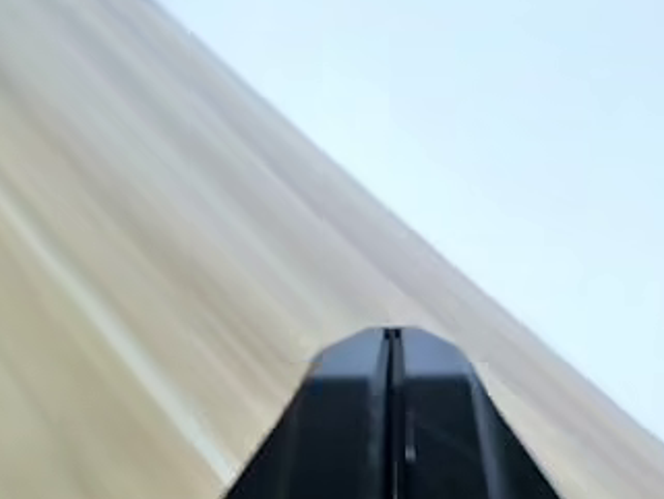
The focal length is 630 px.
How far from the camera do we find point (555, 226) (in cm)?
61.0

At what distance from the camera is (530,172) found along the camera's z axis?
0.610 m

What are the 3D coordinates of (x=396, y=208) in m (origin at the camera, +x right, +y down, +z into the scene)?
(0.069, -0.044, 0.679)

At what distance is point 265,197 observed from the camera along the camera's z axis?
58.7cm

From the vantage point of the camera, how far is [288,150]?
672 mm

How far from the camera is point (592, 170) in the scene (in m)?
0.585

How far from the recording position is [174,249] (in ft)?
1.439

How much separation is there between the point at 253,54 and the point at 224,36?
4.3 centimetres

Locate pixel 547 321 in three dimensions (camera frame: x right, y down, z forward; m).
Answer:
(0.219, 0.074, 0.632)

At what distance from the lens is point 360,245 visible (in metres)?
0.619

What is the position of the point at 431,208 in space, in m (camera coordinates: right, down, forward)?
(0.104, -0.043, 0.662)

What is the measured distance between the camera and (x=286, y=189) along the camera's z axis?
0.621 m

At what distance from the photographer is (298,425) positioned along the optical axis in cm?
7.1
